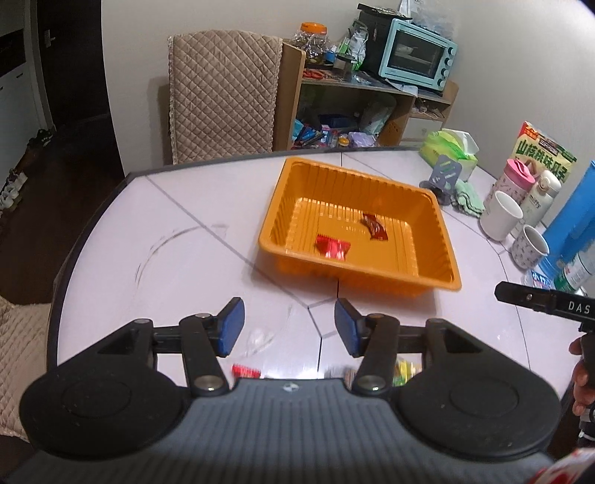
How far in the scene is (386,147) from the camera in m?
0.697

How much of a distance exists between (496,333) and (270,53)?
1.105 m

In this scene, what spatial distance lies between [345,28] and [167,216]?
1.262 meters

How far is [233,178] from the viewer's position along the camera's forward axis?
1.658 ft

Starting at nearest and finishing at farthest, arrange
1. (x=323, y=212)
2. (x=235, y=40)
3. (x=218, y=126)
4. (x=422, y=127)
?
1. (x=323, y=212)
2. (x=235, y=40)
3. (x=218, y=126)
4. (x=422, y=127)

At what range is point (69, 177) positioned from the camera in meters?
1.518

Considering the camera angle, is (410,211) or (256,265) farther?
(410,211)

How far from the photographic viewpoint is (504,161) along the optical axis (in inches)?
39.26

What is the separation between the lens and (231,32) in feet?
2.632

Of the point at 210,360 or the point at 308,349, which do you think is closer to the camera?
the point at 210,360

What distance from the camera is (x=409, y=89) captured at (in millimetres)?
1067

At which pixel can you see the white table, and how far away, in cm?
(186, 261), 36.8 cm

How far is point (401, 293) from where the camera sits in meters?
0.377

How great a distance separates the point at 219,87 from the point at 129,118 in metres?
0.520

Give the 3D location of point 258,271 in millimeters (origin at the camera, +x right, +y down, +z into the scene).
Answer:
(-44, 50, 377)

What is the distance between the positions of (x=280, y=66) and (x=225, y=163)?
0.660 meters

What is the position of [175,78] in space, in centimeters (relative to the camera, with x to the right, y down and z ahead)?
(-42.1, -57.4, 83.6)

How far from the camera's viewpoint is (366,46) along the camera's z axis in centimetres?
103.2
